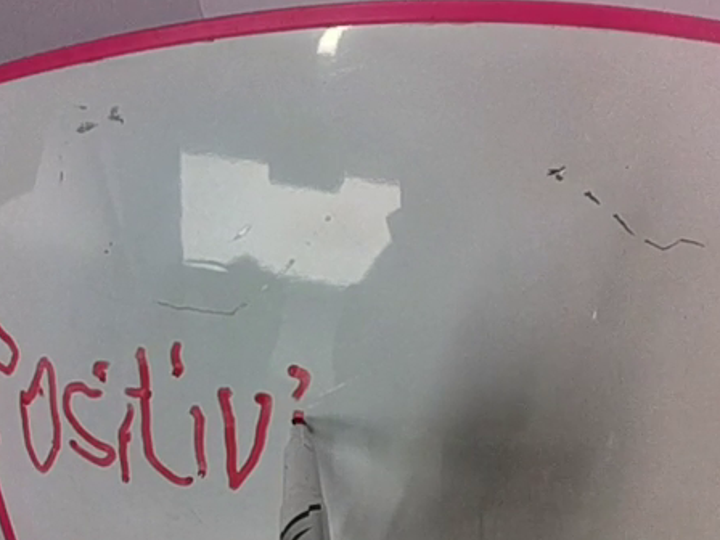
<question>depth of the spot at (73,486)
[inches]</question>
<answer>6.3 inches</answer>
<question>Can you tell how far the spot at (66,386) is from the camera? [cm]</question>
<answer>15.3 centimeters</answer>
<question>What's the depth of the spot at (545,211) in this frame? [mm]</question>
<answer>124 millimeters</answer>
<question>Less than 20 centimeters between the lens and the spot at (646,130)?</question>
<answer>yes</answer>
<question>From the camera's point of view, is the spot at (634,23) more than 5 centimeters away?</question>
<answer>yes</answer>
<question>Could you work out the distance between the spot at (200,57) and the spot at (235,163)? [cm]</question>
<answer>2.9 centimeters</answer>
